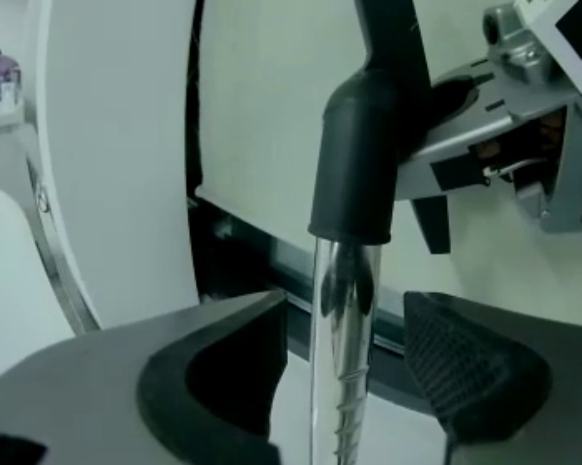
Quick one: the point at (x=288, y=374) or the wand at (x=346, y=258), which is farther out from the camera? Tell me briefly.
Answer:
I think the point at (x=288, y=374).
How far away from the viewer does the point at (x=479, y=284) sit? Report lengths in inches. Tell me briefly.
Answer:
Depth: 7 in.
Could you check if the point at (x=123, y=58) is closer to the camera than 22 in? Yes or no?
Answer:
Yes.
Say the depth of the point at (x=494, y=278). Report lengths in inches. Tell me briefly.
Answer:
7 in or so.
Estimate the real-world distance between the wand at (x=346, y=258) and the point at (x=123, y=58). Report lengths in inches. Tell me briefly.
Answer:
Around 13 in, point to point.
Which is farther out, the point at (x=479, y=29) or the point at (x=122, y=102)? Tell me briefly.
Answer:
I'd go with the point at (x=122, y=102).
